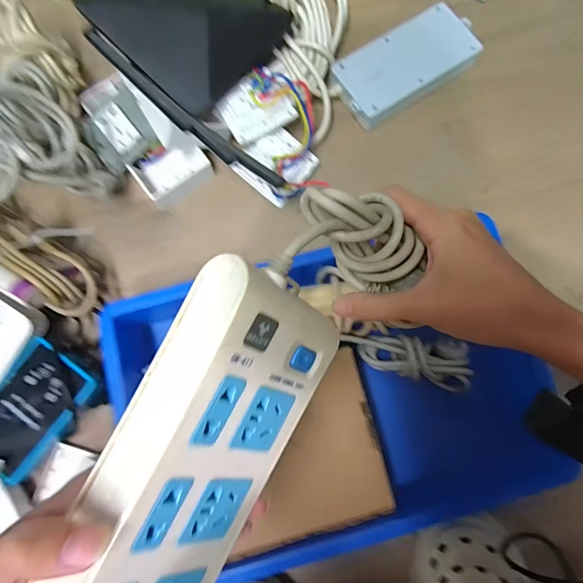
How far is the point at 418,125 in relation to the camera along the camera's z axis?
540mm

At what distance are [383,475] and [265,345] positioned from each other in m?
0.27

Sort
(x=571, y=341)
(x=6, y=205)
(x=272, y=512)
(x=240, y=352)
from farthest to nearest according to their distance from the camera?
(x=6, y=205) > (x=272, y=512) > (x=571, y=341) > (x=240, y=352)

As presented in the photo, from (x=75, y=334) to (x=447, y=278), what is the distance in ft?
1.41

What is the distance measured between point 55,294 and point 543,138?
25.09 inches

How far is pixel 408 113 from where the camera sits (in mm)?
543

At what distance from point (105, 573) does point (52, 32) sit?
712 mm

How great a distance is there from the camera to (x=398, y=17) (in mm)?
559

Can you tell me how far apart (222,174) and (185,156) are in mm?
59

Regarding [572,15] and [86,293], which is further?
[572,15]

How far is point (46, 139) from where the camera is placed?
1.513 feet

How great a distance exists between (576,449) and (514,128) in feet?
1.48

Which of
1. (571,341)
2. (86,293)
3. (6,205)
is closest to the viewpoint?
(571,341)

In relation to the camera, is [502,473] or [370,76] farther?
[370,76]

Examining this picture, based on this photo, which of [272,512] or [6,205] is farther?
[6,205]

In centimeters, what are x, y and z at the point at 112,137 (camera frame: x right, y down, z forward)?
(-21.6, -18.6, 48.7)

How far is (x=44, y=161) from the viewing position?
1.543 ft

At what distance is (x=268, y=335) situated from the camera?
0.18 meters

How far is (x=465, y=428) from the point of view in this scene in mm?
423

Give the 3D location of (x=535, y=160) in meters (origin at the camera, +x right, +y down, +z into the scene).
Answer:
(0.329, -0.175, 0.507)

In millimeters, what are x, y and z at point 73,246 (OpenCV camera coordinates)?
(-264, -53, 489)

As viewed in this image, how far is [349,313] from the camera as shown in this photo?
25.7cm

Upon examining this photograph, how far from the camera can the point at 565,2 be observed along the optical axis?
554 millimetres
